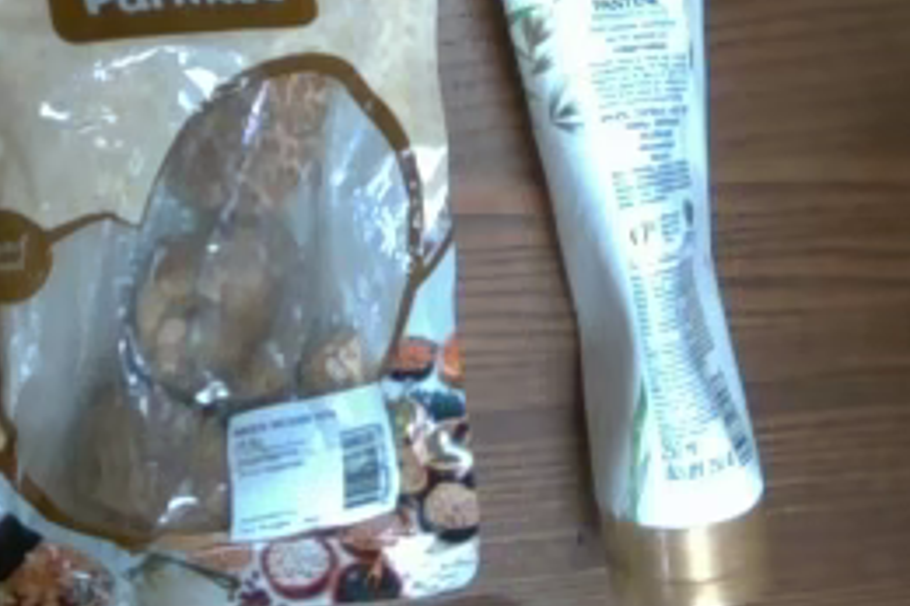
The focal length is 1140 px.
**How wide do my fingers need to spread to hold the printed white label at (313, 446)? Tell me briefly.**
The printed white label at (313, 446): about 4.6 cm.

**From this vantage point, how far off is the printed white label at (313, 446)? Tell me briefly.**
31.5 cm or so.

